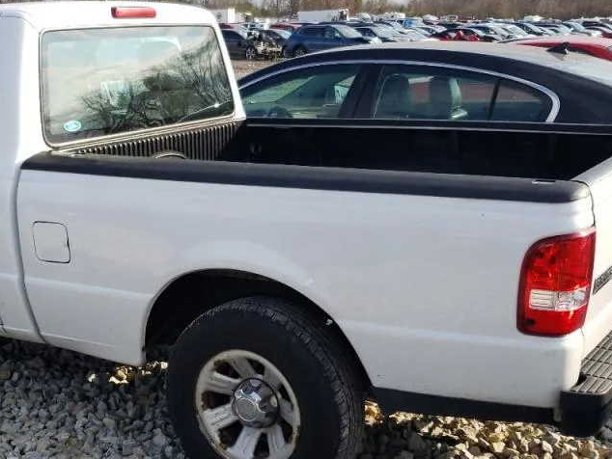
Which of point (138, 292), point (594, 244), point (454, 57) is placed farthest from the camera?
point (454, 57)

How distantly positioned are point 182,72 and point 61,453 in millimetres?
2044

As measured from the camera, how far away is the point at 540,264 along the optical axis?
3043 mm

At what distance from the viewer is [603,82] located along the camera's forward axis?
5.97 metres

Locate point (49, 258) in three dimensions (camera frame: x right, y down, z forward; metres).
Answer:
(-1.06, 0.12, 3.90)

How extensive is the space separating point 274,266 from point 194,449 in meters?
0.89

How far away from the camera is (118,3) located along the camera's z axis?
4.64 metres

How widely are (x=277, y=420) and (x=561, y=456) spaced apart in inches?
53.5

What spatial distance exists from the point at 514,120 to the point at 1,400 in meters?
3.45

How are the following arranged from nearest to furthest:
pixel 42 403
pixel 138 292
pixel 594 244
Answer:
pixel 594 244 → pixel 138 292 → pixel 42 403

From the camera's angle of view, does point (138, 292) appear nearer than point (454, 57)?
Yes

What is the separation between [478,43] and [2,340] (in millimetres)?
3629

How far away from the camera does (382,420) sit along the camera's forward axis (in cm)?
448

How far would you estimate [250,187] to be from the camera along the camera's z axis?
11.2 ft

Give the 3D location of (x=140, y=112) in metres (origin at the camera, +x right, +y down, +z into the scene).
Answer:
(-0.80, -0.57, 4.64)

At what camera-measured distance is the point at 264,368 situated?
11.8 feet

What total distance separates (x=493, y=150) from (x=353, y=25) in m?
38.4

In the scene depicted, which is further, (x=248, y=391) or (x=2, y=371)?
(x=2, y=371)

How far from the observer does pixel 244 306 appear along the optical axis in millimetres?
3552

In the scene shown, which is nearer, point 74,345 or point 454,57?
point 74,345

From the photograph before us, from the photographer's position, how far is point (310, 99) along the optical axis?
6.74 meters

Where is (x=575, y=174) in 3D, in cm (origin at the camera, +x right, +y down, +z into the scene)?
(124, -25, 470)

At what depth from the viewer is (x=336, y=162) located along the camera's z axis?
5259 mm
